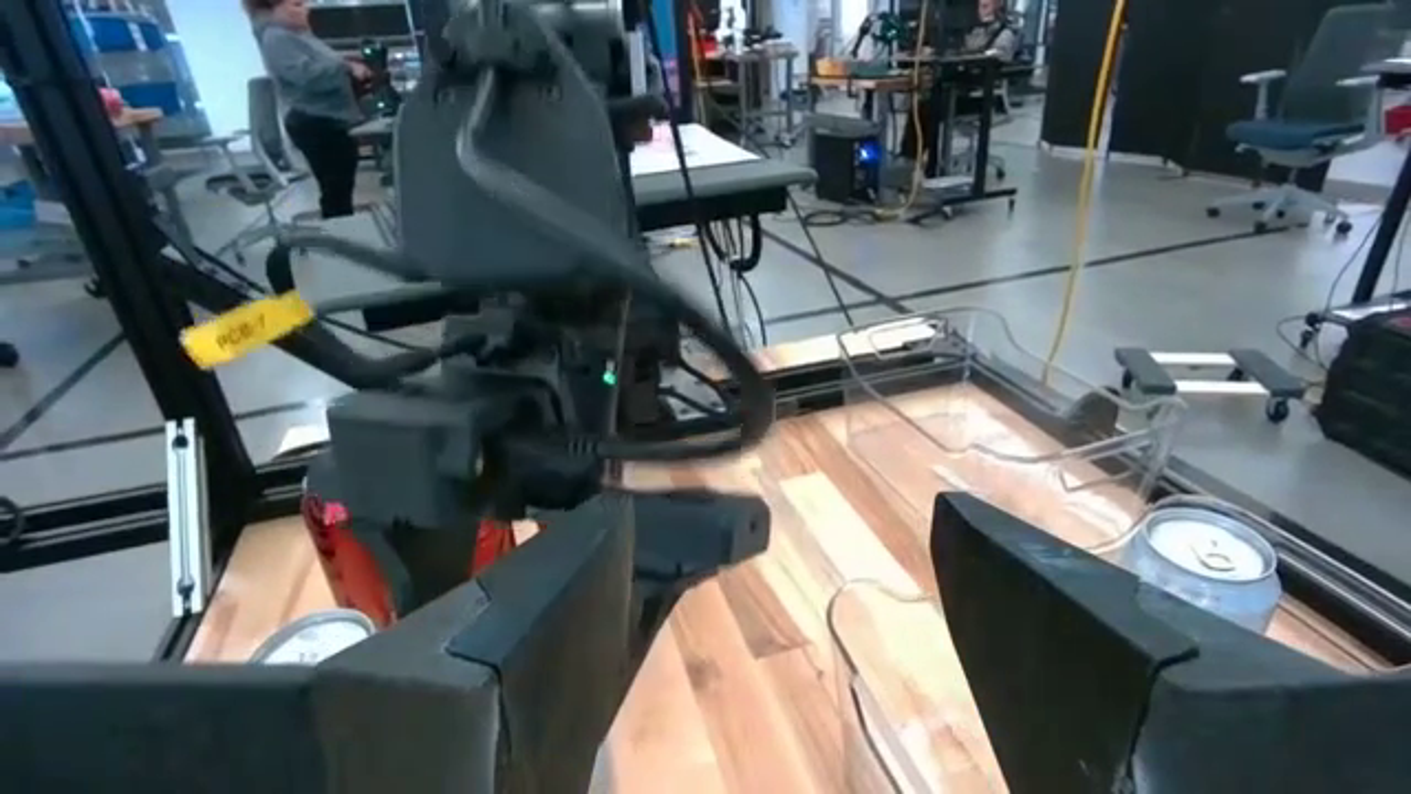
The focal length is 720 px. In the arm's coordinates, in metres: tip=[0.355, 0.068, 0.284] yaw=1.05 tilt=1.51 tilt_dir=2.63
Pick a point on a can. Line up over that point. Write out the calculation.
Can: pixel (1198, 552)
Where the gripper would land: below the image
Offset right in the image ≈ 0.211 m
Offset up in the image ≈ 0.196 m
Image right, in the arm's axes = (cos(yaw), sin(yaw)) = (cos(1.05), sin(1.05)) = (0.498, 0.867)
Image up, in the arm's axes = (-sin(yaw), cos(yaw)) = (-0.867, 0.498)
Move = offset right * image right + offset up * image up = 0.211 * (0.498, 0.867) + 0.196 * (-0.867, 0.498) = (-0.065, 0.281) m
Target = tip + move = (0.355, 0.068) + (-0.065, 0.281) = (0.290, 0.349) m
Distance to move = sqrt((-0.065)^2 + 0.281^2) = 0.288 m
Lined up already (within 0.02 m)? 0.288 >= 0.02, so no
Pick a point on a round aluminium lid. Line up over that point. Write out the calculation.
Round aluminium lid: pixel (325, 631)
Where the gripper would land: below the image
Offset right in the image ≈ -0.206 m
Offset up in the image ≈ 0.164 m
Image right, in the arm's axes = (cos(yaw), sin(yaw)) = (cos(1.05), sin(1.05)) = (0.498, 0.867)
Image up, in the arm's axes = (-sin(yaw), cos(yaw)) = (-0.867, 0.498)
Move = offset right * image right + offset up * image up = -0.206 * (0.498, 0.867) + 0.164 * (-0.867, 0.498) = (-0.245, -0.097) m
Target = tip + move = (0.355, 0.068) + (-0.245, -0.097) = (0.110, -0.029) m
Distance to move = sqrt((-0.245)^2 + (-0.097)^2) = 0.264 m
Lined up already (within 0.02 m)? 0.264 >= 0.02, so no
